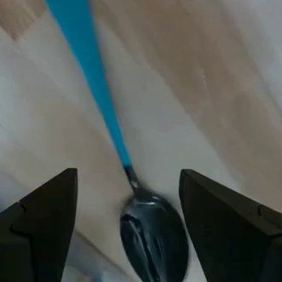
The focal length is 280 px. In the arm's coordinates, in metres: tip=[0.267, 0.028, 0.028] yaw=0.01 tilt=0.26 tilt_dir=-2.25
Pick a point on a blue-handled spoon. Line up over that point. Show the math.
Blue-handled spoon: at (87, 63)
Spot straight below the gripper: (137, 124)
Gap right in the picture ≈ -0.025 m
Gap up in the picture ≈ 0.032 m
Picture right, in the arm's axes = (cos(yaw), sin(yaw)) = (cos(0.01), sin(0.01)) = (1.000, 0.010)
Picture up, in the arm's axes = (-sin(yaw), cos(yaw)) = (-0.010, 1.000)
Move = gap right * picture right + gap up * picture up = -0.025 * (1.000, 0.010) + 0.032 * (-0.010, 1.000) = (-0.025, 0.032) m
Target = tip + move = (0.267, 0.028) + (-0.025, 0.032) = (0.242, 0.060) m
Length of the move = sqrt((-0.025)^2 + 0.032^2) = 0.041 m
Lined up to begin with (within 0.02 m)? 0.041 >= 0.02, so no
